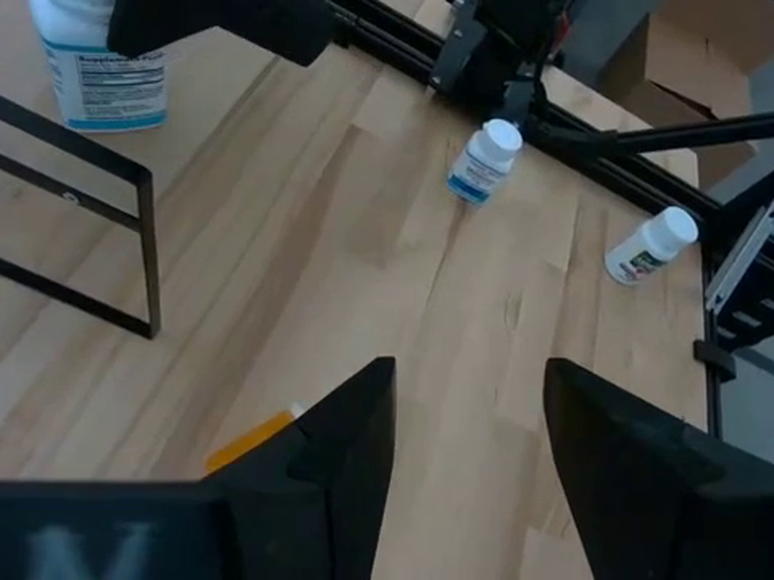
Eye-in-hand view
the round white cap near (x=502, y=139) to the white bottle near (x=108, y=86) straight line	342 mm
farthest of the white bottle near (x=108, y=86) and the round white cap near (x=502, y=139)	The round white cap
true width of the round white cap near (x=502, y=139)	40 mm
